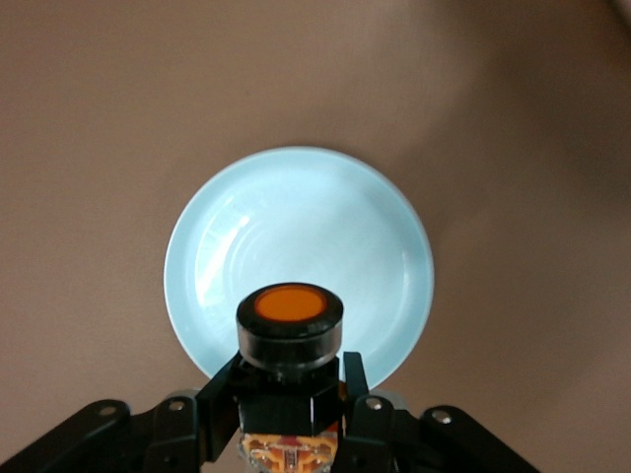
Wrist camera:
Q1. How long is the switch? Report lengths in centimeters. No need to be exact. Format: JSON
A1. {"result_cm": 5}

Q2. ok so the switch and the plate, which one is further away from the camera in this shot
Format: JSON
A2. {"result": "plate"}

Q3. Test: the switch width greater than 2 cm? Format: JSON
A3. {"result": true}

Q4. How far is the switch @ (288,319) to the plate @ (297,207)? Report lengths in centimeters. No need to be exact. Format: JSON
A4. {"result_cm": 15}

